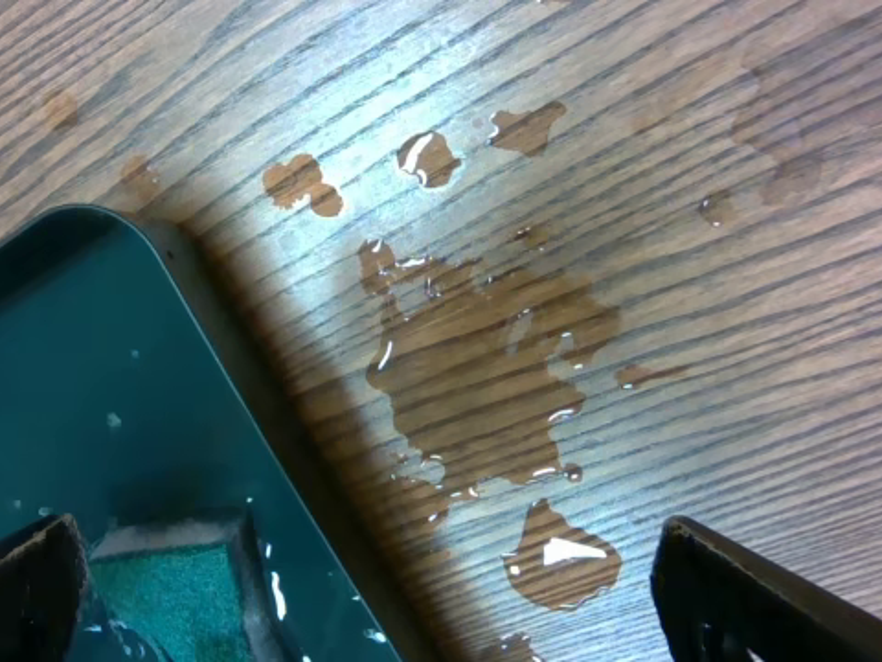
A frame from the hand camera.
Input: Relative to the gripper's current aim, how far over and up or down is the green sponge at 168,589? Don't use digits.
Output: Left sixty-eight millimetres, down ninety-three millimetres.
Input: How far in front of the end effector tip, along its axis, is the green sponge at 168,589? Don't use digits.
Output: Seventy-five millimetres.
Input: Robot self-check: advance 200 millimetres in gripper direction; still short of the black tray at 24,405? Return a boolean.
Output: False
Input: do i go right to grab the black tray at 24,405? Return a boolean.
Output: False
